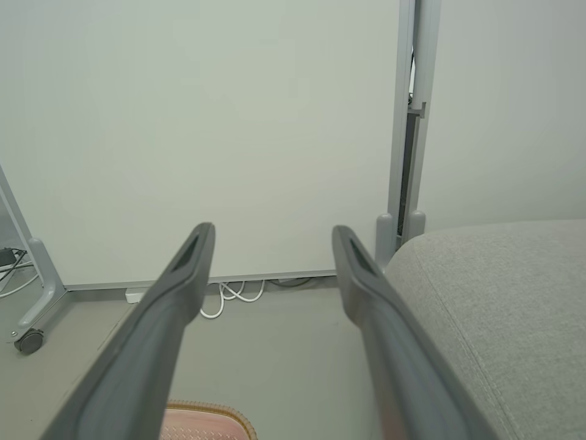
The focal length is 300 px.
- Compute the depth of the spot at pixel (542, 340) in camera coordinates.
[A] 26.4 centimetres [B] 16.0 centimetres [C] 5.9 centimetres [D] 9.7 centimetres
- [A]
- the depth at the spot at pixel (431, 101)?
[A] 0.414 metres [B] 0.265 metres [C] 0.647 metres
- [C]
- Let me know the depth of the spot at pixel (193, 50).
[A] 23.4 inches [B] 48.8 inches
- [A]
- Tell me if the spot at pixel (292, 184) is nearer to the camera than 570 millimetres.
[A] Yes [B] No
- [B]
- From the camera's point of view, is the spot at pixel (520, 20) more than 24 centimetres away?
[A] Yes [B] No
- [A]
